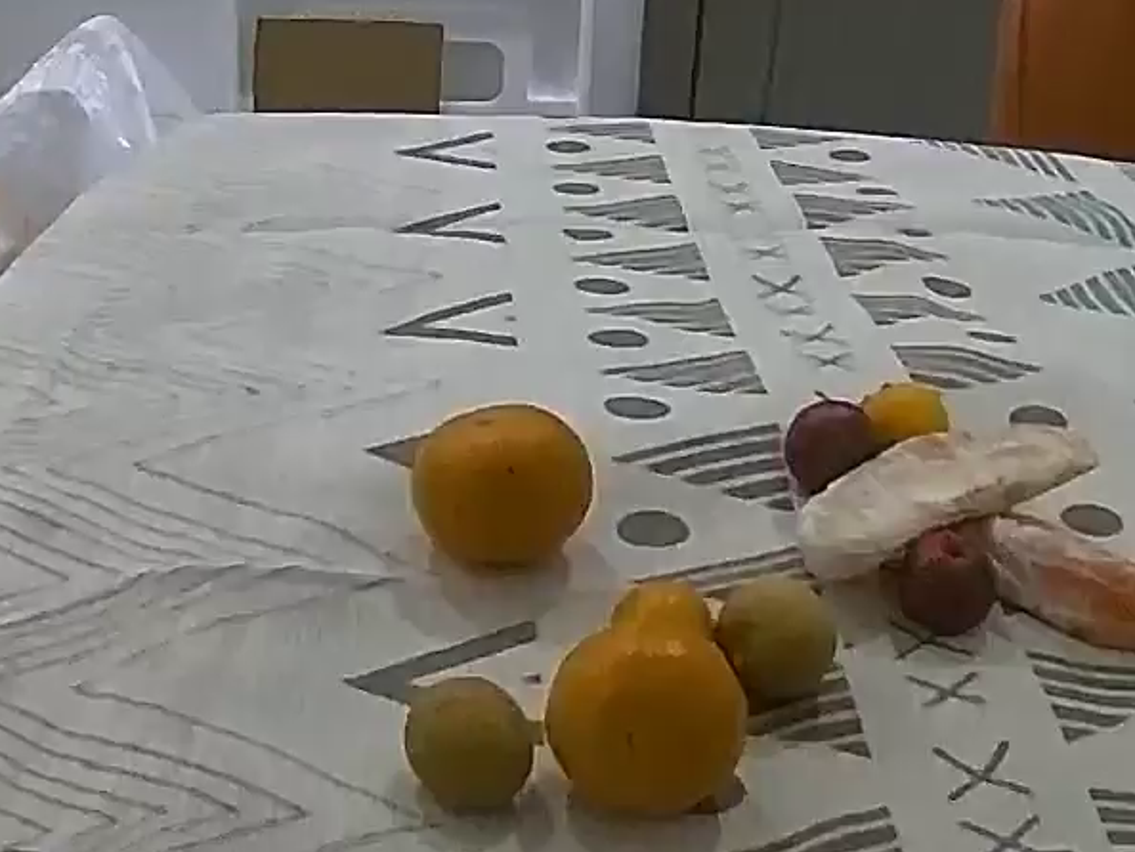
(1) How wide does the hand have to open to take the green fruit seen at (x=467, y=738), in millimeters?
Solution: 26mm.
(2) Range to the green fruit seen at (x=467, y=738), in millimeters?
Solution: 283mm.
